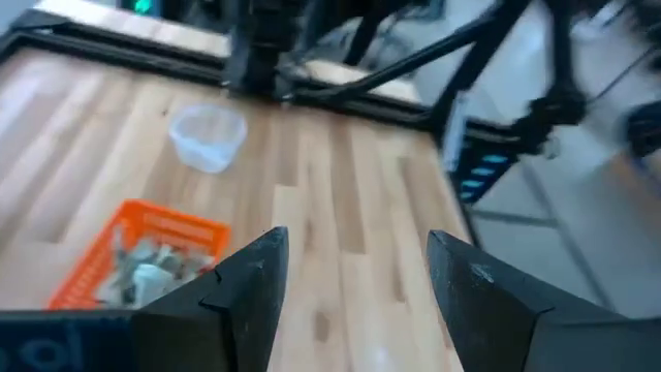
<question>What's the left-right separation from the fingertips to the orange basket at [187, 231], in centimetres? Answer in JSON. Count right as positive.</question>
<answer>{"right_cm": -17.3}</answer>
